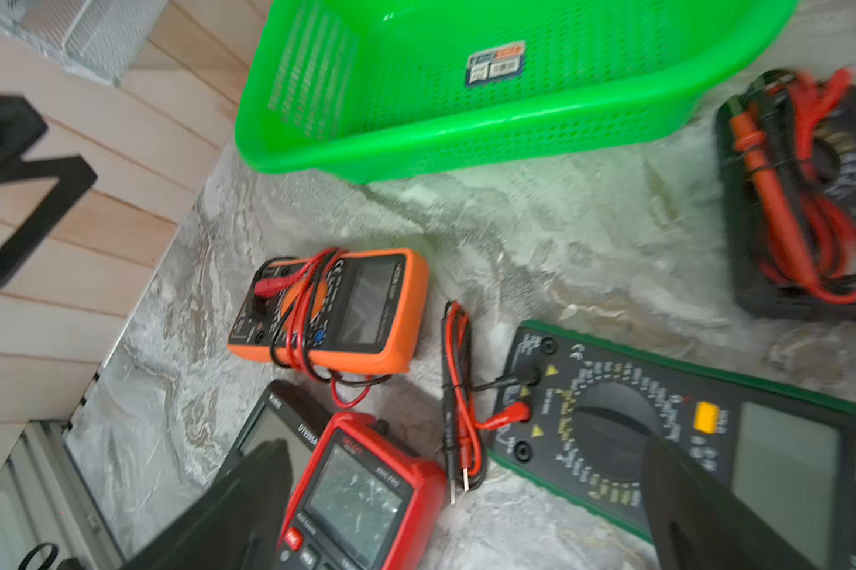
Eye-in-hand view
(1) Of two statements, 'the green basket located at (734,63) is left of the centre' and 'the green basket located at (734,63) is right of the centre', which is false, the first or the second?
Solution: the first
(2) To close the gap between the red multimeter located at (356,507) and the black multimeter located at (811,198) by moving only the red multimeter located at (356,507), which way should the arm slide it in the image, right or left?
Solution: right
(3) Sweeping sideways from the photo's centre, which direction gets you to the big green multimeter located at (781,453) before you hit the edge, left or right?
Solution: right
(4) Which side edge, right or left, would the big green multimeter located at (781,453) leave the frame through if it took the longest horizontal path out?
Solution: left
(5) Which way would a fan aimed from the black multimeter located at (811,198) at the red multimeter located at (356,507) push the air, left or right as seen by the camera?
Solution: left
